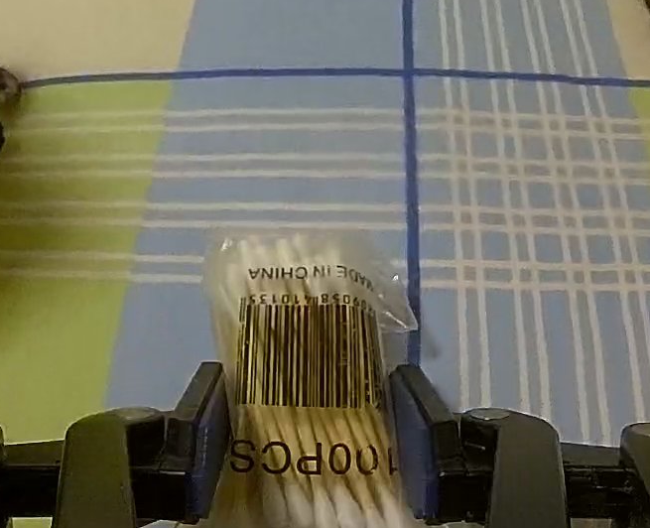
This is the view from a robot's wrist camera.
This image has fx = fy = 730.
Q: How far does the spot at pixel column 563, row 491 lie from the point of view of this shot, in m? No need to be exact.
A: Around 0.08m.
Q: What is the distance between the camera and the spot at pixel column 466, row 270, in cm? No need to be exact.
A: Around 19cm.
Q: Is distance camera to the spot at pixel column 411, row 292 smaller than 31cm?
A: Yep.
